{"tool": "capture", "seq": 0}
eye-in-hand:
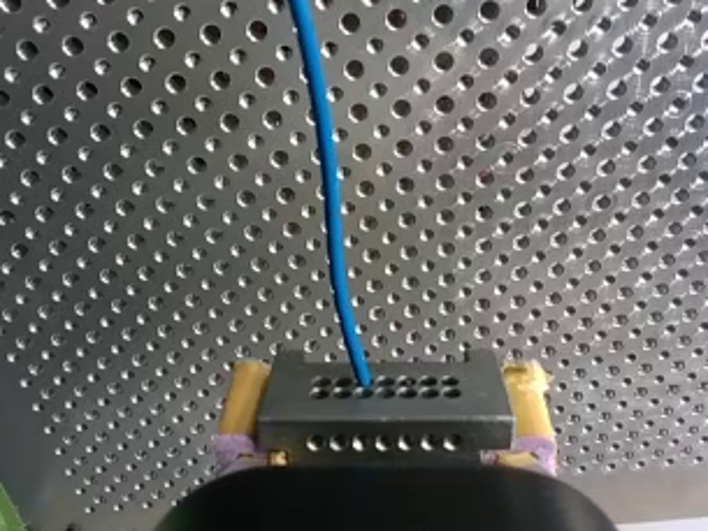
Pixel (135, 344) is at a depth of 15.8 inches.
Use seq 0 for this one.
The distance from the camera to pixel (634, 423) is 17.1 inches.
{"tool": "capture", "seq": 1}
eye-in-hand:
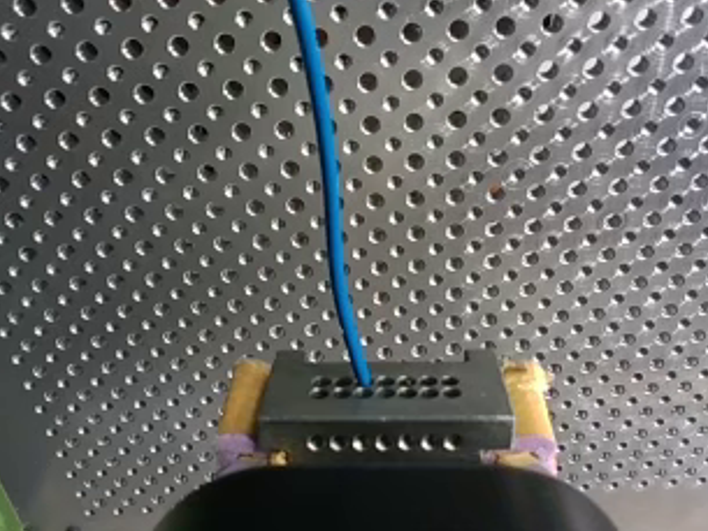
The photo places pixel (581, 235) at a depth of 14.0 inches.
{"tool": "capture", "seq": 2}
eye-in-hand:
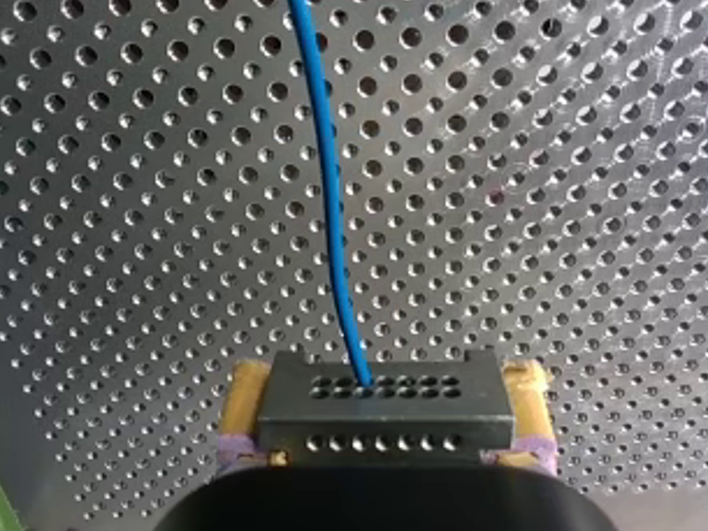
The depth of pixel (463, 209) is 13.7 inches.
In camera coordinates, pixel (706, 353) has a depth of 15.4 inches.
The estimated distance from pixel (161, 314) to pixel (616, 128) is 9.9 inches.
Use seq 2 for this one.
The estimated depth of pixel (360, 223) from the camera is 14.1 inches.
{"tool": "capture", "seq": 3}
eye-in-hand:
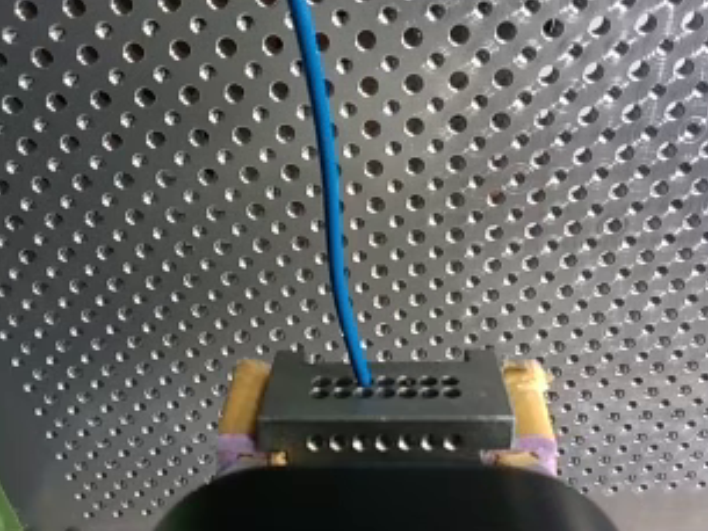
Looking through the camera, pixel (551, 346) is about 15.6 inches away.
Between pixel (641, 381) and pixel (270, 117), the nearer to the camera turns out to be pixel (270, 117).
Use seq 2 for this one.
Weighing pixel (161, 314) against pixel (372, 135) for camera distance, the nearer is pixel (372, 135).
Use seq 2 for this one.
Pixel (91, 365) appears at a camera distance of 15.9 inches.
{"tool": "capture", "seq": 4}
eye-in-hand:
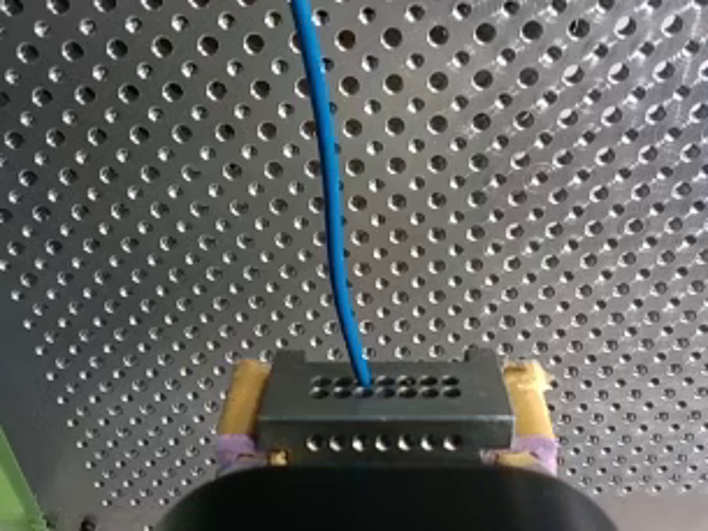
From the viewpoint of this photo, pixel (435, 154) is 13.1 inches away.
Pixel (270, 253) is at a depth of 14.7 inches.
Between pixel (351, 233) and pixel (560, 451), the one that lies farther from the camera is pixel (560, 451).
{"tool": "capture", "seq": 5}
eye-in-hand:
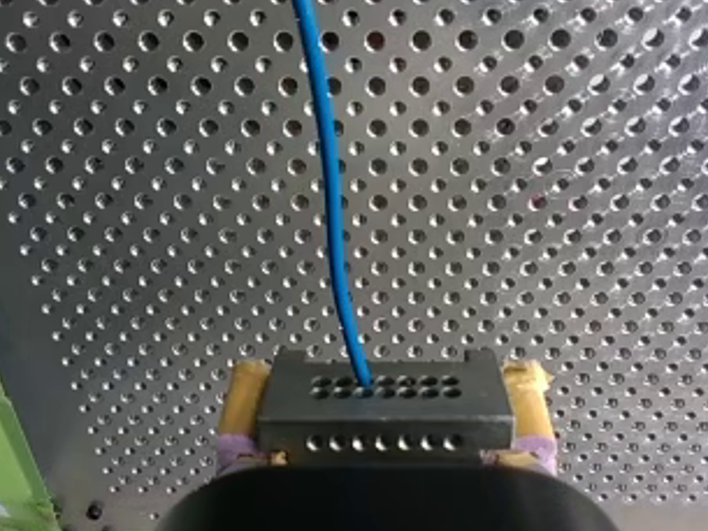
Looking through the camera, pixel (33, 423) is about 18.0 inches away.
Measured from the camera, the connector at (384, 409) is 4.1 inches away.
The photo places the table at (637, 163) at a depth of 12.7 inches.
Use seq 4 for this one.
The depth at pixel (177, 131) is 13.1 inches.
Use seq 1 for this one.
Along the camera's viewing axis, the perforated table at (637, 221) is 13.6 inches out.
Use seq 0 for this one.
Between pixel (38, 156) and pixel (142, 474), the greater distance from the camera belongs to pixel (142, 474).
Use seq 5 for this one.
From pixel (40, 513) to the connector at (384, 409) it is 19.4 inches.
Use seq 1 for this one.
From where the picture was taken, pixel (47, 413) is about 16.8 inches away.
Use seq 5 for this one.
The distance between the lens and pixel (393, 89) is 12.5 inches.
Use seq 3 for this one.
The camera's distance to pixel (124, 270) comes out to 14.5 inches.
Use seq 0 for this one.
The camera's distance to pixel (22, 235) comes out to 14.2 inches.
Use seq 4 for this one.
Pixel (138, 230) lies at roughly 14.3 inches from the camera.
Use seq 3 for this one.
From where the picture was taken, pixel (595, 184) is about 13.2 inches away.
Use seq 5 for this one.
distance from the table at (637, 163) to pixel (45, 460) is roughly 16.3 inches
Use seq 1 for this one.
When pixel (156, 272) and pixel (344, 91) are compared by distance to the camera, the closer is pixel (344, 91).
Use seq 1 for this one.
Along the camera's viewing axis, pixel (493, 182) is 13.4 inches out.
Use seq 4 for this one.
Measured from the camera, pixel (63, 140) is 13.4 inches away.
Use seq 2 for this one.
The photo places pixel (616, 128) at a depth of 12.4 inches.
